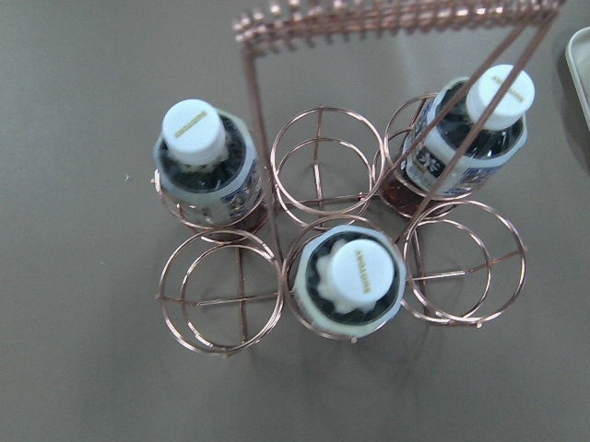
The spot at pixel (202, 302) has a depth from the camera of 41.0 cm.
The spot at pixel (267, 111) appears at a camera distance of 46.1 cm.
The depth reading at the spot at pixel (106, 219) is 43.1 cm.
